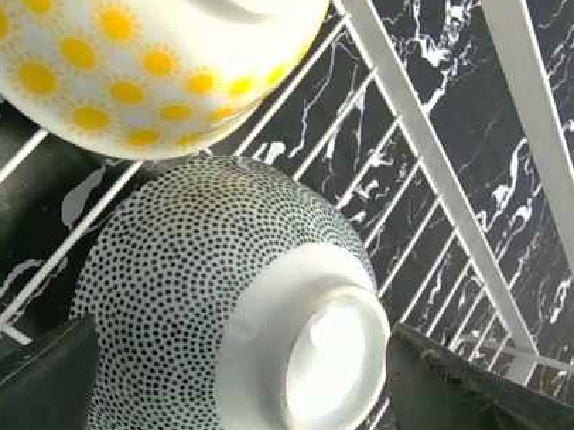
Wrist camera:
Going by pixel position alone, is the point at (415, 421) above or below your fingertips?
Below.
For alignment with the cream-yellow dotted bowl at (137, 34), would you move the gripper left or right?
Left.
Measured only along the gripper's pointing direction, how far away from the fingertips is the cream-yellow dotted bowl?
3.4 centimetres.
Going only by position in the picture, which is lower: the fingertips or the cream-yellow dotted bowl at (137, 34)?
The fingertips.
